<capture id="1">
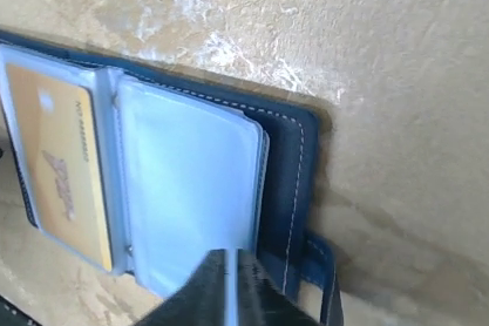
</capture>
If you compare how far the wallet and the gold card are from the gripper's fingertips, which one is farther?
the gold card
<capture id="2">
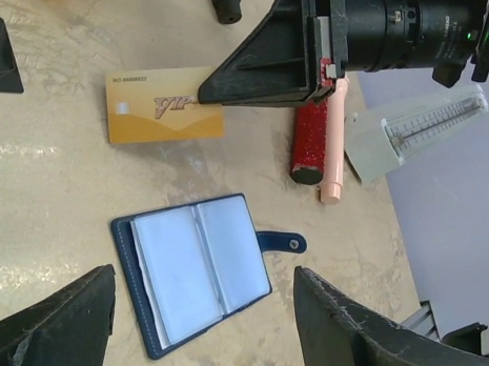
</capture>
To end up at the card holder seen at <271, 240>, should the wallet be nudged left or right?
right
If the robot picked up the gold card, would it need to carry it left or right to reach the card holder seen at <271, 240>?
right
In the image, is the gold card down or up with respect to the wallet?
up
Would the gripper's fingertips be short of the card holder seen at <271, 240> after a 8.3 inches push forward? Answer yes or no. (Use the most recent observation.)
no
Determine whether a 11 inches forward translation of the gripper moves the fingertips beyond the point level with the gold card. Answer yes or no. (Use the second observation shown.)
yes
